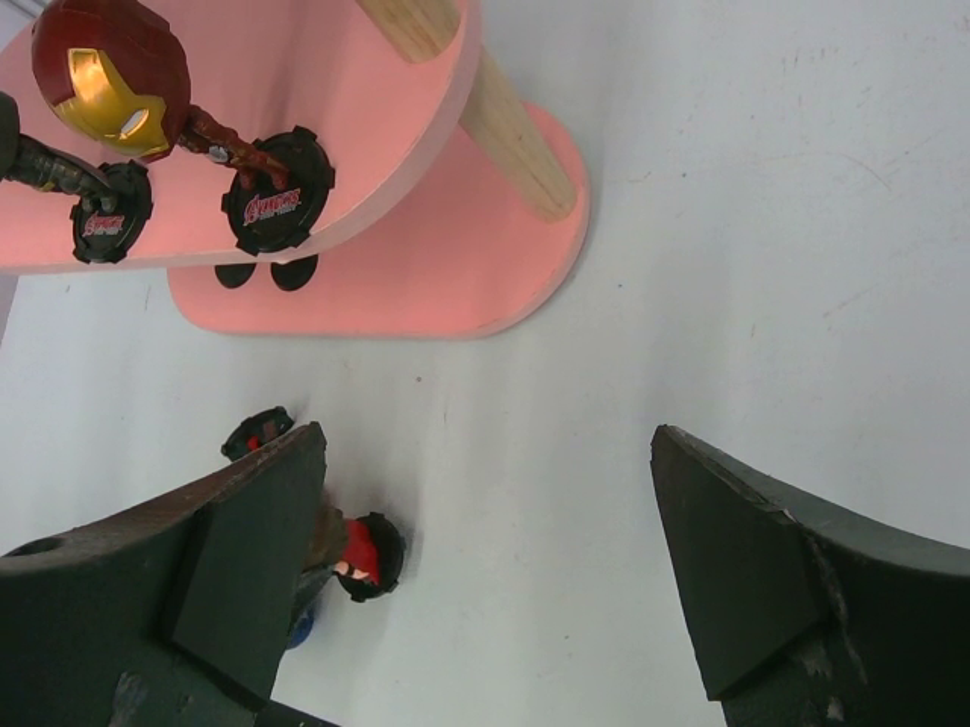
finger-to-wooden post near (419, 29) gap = 6.6 in
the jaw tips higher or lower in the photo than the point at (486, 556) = higher
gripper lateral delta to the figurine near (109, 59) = left: 4.6 in
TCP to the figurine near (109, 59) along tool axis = 4.2 in
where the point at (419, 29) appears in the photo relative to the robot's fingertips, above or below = above
